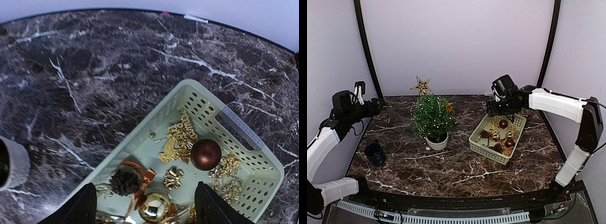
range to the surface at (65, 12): 14 inches
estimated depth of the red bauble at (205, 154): 8 inches
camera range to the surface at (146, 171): 10 inches
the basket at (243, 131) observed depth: 7 inches
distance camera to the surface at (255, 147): 7 inches
